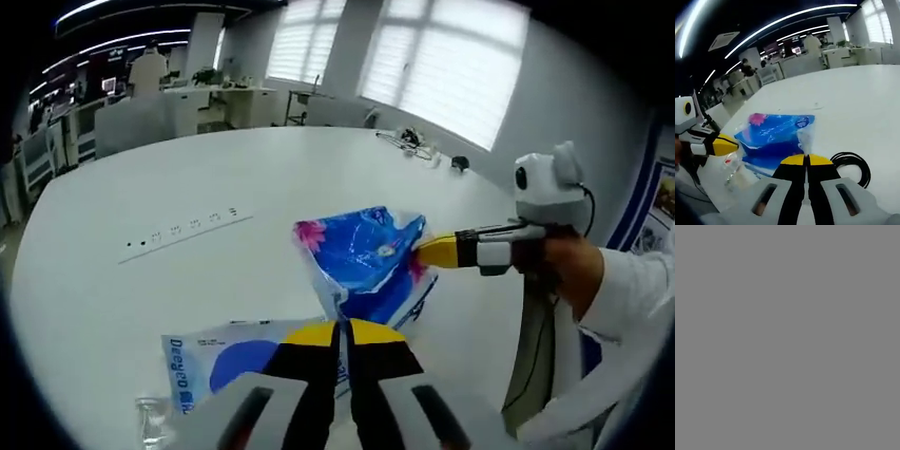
the surface at (760, 79) / the surface at (778, 26) distance:
2937 millimetres
the surface at (778, 58) / the surface at (865, 129) distance:
3617 millimetres
the surface at (836, 91) / the surface at (739, 123) distance:
620 millimetres
measured depth of the surface at (760, 79):
3028 millimetres
the surface at (778, 26)/the surface at (836, 91) closer to camera:
the surface at (836, 91)
more distant: the surface at (804, 58) or the surface at (778, 58):
the surface at (778, 58)
farther object (the surface at (865, 129) | the surface at (739, 123)):
the surface at (739, 123)
